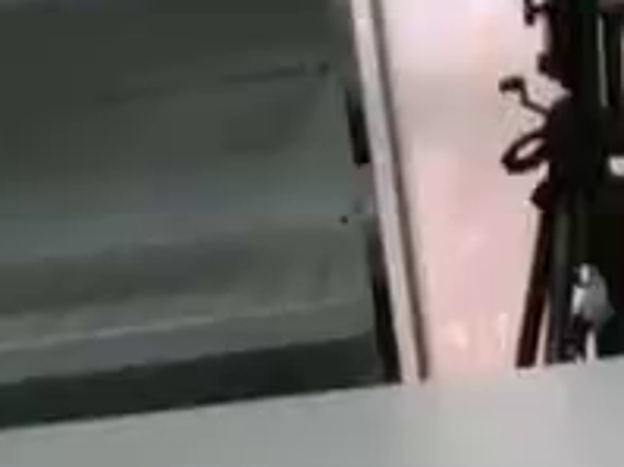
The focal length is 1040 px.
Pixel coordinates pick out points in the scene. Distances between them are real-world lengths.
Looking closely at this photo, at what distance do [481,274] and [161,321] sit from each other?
50.0 centimetres

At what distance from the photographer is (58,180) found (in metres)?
1.429

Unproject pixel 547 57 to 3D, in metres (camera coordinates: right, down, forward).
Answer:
(0.258, -0.189, 1.135)

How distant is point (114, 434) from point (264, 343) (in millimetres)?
459

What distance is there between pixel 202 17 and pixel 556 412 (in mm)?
961

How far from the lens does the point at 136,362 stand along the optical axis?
3.506ft

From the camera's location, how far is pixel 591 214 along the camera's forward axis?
1022 millimetres

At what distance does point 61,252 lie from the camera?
1447 millimetres

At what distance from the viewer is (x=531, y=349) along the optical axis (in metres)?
1.365

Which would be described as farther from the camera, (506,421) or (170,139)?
(170,139)

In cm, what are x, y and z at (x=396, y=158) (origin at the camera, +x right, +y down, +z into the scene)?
(11.4, -9.5, 137.1)

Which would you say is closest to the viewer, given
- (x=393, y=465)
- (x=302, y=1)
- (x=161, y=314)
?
(x=393, y=465)

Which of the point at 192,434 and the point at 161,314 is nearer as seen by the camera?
the point at 192,434

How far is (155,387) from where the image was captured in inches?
56.25

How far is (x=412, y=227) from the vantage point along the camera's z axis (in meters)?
1.376

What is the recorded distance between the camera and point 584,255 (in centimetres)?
105.2

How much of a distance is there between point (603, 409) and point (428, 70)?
0.913m

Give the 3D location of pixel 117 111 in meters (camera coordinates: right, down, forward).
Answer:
(-0.242, -0.151, 1.405)

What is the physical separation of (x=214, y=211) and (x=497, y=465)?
0.977 meters

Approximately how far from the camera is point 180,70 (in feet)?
4.553

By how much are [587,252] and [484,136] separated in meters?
0.371

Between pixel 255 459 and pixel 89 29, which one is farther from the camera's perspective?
pixel 89 29

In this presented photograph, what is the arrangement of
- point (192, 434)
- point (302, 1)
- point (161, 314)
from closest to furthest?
point (192, 434), point (161, 314), point (302, 1)
